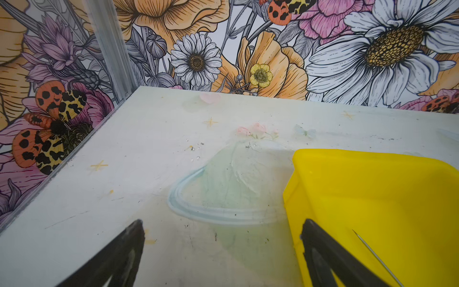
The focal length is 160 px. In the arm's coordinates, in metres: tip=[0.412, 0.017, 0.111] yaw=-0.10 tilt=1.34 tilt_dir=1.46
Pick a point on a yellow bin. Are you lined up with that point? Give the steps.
Yellow bin: pixel (386, 195)
Where the gripper would land if lowered vertically: (217, 277)
Error right in the image ≈ 0.220 m
Error up in the image ≈ 0.076 m
Image right, in the arm's axes = (cos(yaw), sin(yaw)) = (cos(-0.10), sin(-0.10)) = (0.995, -0.100)
Image up, in the arm's axes = (-sin(yaw), cos(yaw)) = (0.100, 0.995)
Move = error right × image right + error up × image up = 0.220 × (0.995, -0.100) + 0.076 × (0.100, 0.995) = (0.227, 0.054) m
Goal = tip + move = (0.412, 0.017) + (0.227, 0.054) = (0.639, 0.071) m
Distance to move = √(0.227² + 0.054²) = 0.233 m
Lined up (within 0.02 m)? 0.233 ≥ 0.02, so no
